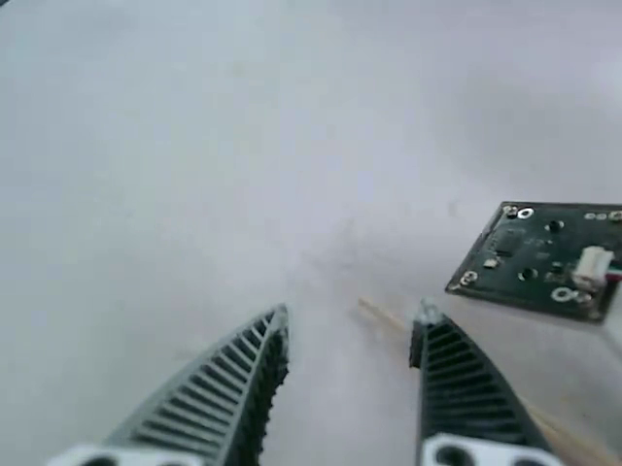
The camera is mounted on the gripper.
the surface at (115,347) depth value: 21.4 cm
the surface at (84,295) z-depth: 22.9 cm
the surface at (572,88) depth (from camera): 27.1 cm
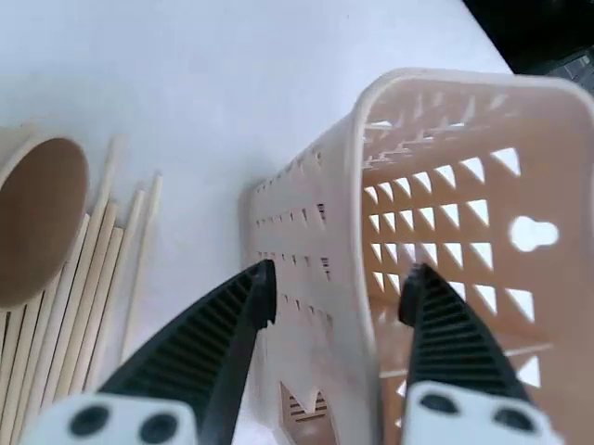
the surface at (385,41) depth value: 30.5 cm
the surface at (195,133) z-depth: 25.9 cm
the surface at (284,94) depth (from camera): 27.6 cm
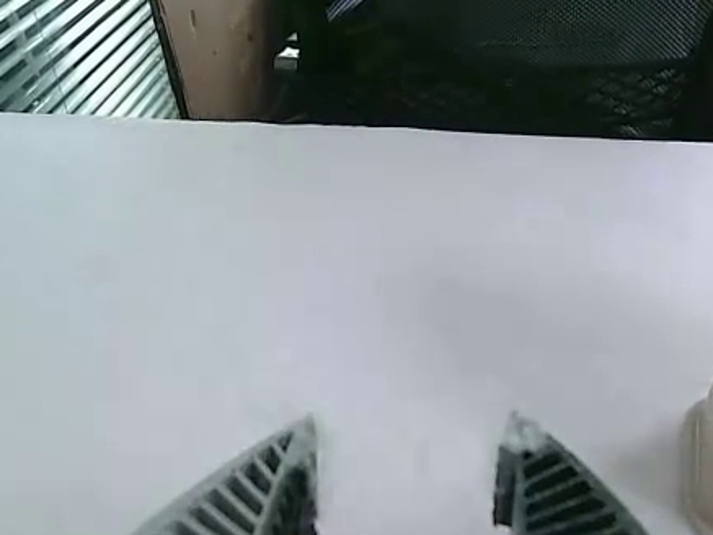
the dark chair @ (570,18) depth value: 63.7 cm
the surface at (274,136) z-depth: 43.1 cm
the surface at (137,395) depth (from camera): 29.2 cm
